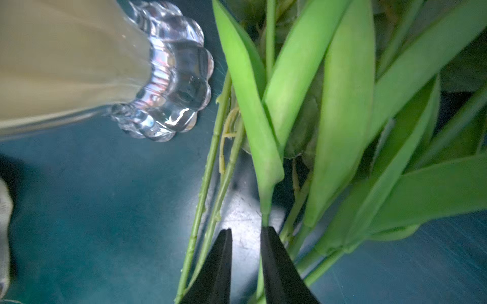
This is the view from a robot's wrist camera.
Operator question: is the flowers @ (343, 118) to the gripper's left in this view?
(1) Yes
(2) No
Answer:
(2)
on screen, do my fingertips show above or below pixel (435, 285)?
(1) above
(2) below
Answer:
(1)
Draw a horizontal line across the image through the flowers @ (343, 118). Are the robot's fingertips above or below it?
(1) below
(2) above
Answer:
(1)
